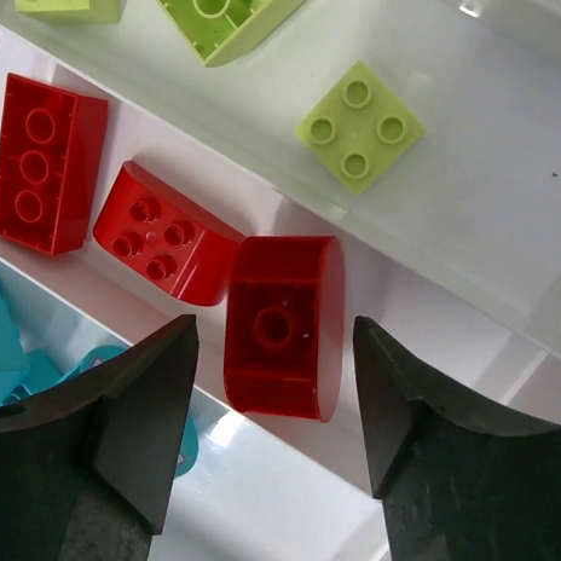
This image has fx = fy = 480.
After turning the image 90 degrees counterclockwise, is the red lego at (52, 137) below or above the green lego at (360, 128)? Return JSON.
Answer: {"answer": "below"}
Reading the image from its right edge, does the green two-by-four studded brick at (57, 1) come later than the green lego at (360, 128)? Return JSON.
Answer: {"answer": "yes"}
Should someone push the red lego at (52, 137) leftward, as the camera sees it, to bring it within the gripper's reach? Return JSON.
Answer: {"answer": "no"}
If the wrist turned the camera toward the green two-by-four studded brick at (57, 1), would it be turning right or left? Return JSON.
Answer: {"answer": "left"}
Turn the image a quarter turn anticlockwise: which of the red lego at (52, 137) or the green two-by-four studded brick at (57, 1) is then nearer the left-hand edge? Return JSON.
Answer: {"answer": "the green two-by-four studded brick"}
